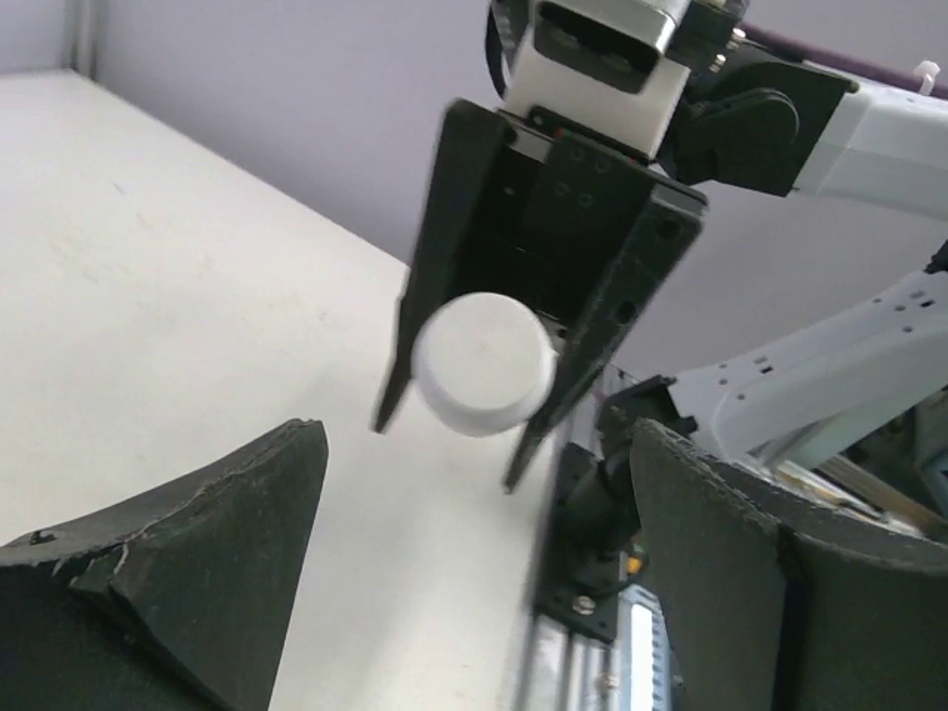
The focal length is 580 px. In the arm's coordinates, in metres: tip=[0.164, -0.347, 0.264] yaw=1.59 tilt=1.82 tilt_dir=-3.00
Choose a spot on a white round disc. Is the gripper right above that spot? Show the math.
White round disc: pixel (485, 356)
Spot straight below the gripper: below the image
Offset right in the image: about 0.006 m
Offset up in the image: about 0.045 m
Image right, in the arm's axes = (cos(yaw), sin(yaw)) = (cos(1.59), sin(1.59)) = (-0.019, 1.000)
Image up, in the arm's axes = (-sin(yaw), cos(yaw)) = (-1.000, -0.019)
Move = offset right * image right + offset up * image up = 0.006 * (-0.019, 1.000) + 0.045 * (-1.000, -0.019) = (-0.045, 0.005) m
Target = tip + move = (0.164, -0.347) + (-0.045, 0.005) = (0.119, -0.342) m
Length of the move = sqrt((-0.045)^2 + 0.005^2) = 0.045 m
Lined up (within 0.02 m)? 0.045 >= 0.02, so no
